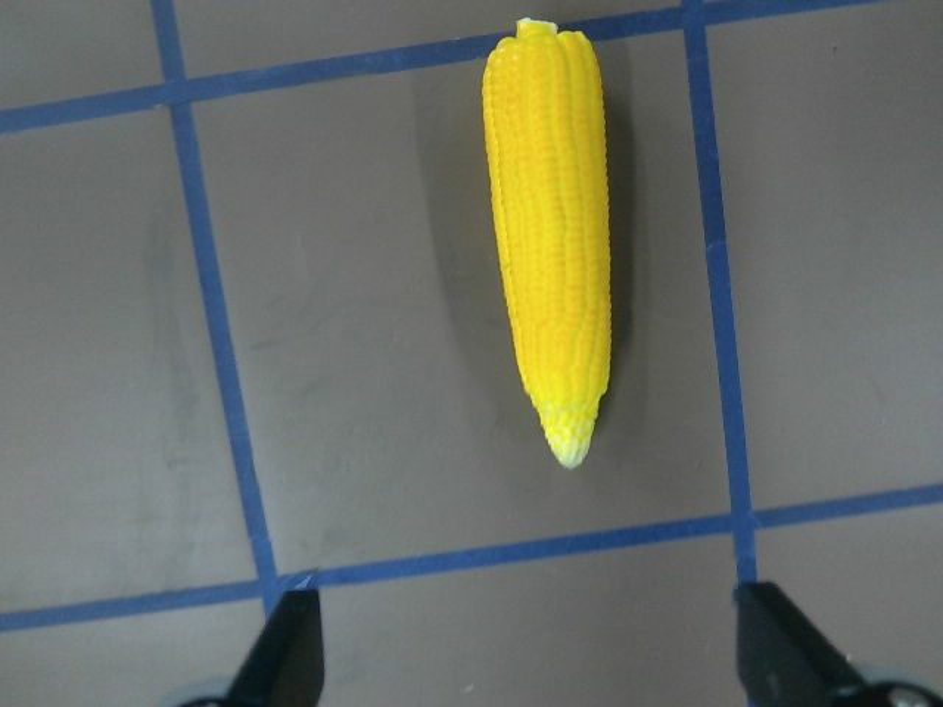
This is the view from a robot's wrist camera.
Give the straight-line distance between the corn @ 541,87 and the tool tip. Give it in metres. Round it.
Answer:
0.19 metres.
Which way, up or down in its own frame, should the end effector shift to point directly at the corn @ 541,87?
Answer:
Up.
